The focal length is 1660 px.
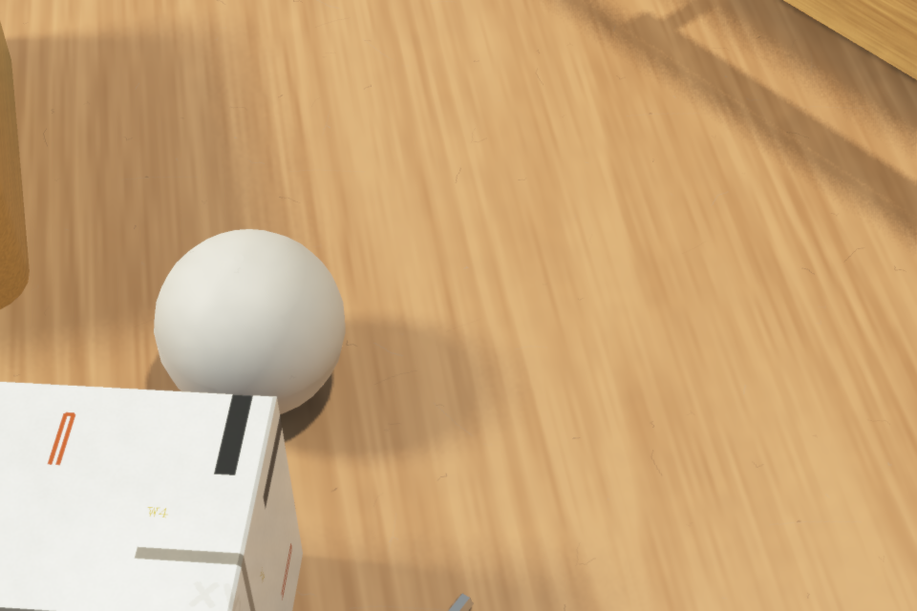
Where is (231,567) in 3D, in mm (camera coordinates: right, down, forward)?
(-50, 57, 362)

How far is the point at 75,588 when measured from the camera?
1.180ft

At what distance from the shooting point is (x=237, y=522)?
0.370m

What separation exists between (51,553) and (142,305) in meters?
0.152

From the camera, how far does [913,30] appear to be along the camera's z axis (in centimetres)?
54.4

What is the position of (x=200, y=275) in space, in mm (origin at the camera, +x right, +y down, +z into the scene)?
(-69, -8, 446)

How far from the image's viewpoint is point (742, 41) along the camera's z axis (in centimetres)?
58.7

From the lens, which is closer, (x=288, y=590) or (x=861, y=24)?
(x=288, y=590)

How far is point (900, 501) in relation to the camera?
17.80 inches

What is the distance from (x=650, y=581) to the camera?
43.7 centimetres

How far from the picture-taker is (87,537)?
369 millimetres

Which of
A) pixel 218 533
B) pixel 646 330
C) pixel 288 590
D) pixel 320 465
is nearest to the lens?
pixel 218 533

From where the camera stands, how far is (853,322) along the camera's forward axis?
49.7 cm

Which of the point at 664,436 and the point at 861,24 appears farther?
the point at 861,24

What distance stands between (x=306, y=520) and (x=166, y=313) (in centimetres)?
6.8

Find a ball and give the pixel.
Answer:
[250,319]

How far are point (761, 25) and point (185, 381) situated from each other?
26.1cm

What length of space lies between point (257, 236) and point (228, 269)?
0.016 m
